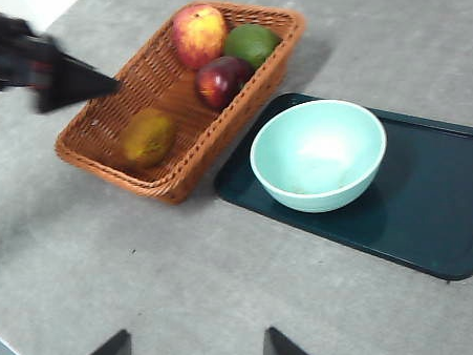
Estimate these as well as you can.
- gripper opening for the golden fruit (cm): 7.2
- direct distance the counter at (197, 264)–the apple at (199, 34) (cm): 29.0
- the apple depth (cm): 57.5
